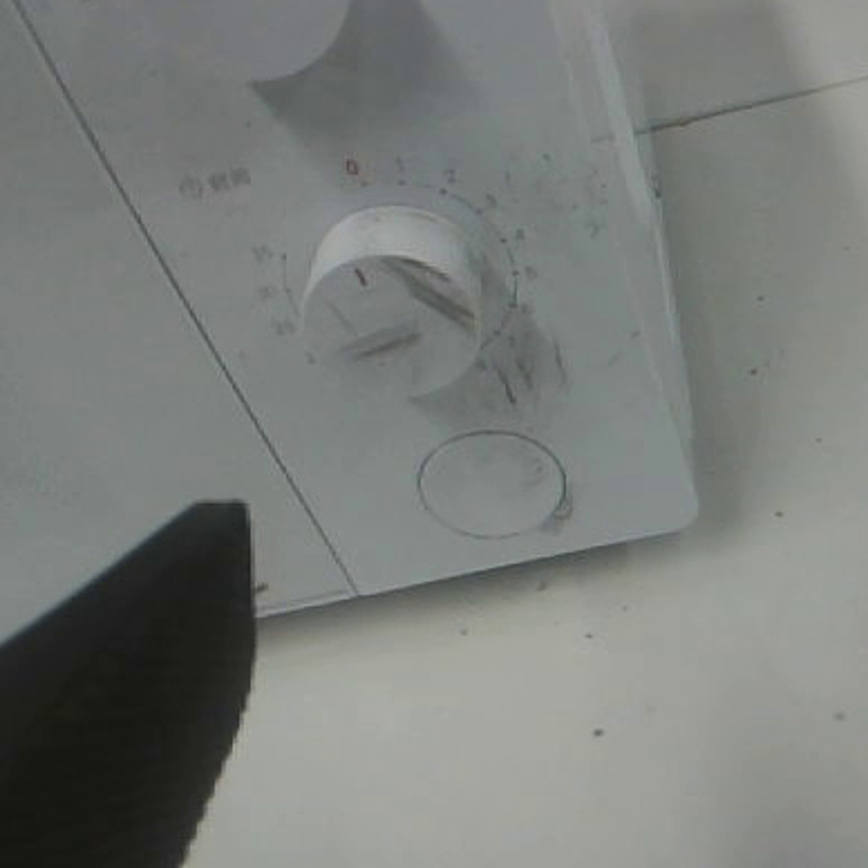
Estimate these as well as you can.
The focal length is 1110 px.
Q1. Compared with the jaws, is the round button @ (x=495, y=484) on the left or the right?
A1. Left.

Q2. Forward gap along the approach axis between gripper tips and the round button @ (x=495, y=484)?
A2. 13.6 centimetres.

